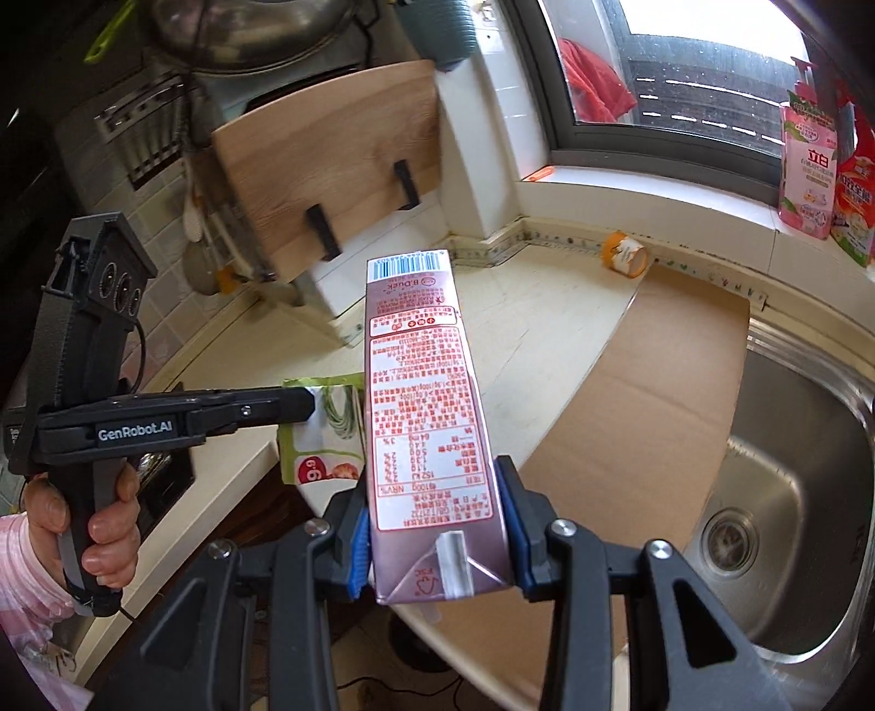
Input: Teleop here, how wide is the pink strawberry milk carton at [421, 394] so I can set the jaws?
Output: The pink strawberry milk carton at [421, 394]: about 3.8 centimeters.
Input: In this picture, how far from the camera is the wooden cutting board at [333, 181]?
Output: Approximately 34.6 centimeters.
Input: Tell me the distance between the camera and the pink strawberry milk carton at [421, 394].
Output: 11.1 centimeters.
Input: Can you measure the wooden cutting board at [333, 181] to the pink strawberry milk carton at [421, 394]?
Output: roughly 36.0 centimeters
